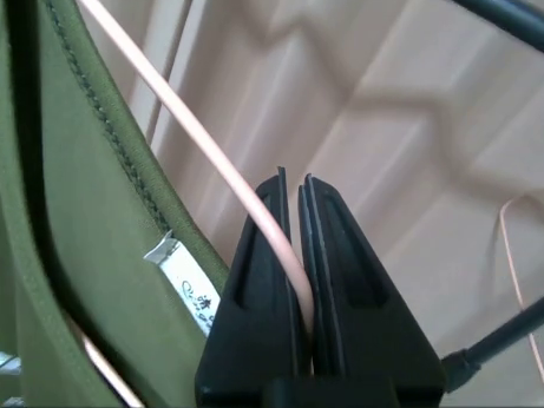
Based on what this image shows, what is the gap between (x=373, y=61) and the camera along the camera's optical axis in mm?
478

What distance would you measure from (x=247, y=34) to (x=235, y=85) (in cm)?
7.7

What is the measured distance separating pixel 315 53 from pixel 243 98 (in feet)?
0.43

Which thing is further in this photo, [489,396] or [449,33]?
[489,396]

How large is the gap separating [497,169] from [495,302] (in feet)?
0.68

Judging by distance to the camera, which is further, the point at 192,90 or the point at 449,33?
the point at 192,90

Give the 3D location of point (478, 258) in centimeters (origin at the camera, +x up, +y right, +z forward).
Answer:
(-7.6, 28.6, 53.2)

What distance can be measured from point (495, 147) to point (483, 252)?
0.497ft

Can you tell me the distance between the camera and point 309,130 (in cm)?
56.0

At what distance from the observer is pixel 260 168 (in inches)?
24.84

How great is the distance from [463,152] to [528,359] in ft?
1.14

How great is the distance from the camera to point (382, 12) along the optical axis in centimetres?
44.9

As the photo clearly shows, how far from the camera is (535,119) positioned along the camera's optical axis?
428mm

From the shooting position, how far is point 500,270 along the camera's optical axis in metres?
0.53

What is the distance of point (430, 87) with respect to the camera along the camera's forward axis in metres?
0.46

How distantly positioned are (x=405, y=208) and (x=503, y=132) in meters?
0.16

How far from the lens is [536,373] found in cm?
57.9

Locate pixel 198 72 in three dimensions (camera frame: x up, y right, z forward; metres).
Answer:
(0.204, -0.114, 0.590)

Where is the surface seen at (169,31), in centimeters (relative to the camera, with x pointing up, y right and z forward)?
(26.8, -15.9, 58.8)

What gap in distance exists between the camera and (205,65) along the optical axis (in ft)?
1.90
